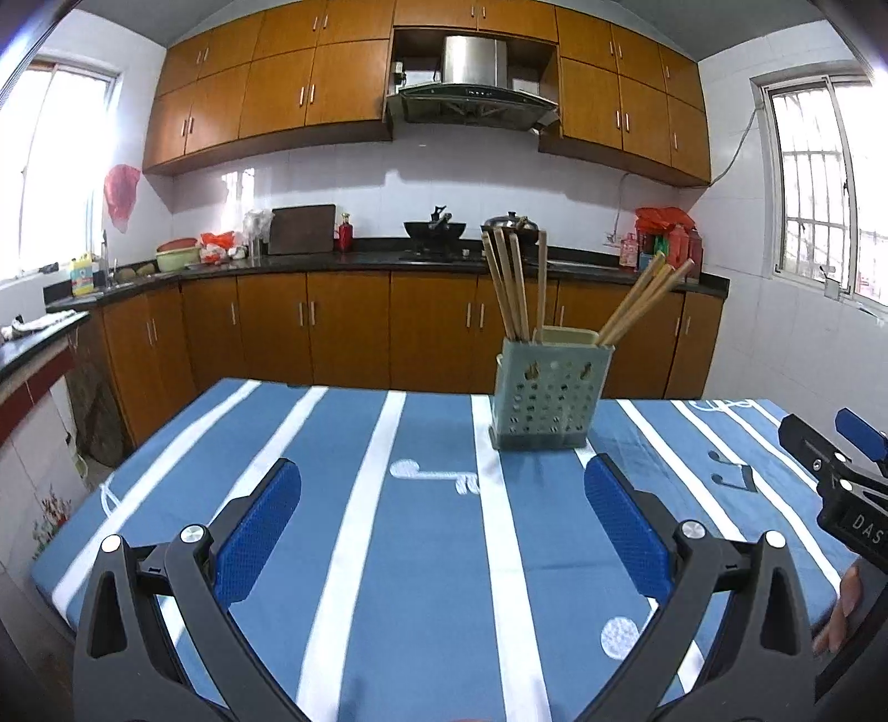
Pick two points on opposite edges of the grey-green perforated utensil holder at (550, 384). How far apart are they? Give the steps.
Actual size ≈ 15.8 cm
Opposite edges: (545, 449), (558, 327)
Apparent size = sqrt((558 - 545)^2 + (449 - 327)^2) = 123 px
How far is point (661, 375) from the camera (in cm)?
169.6
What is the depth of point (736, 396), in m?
1.458
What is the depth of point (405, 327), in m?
1.541
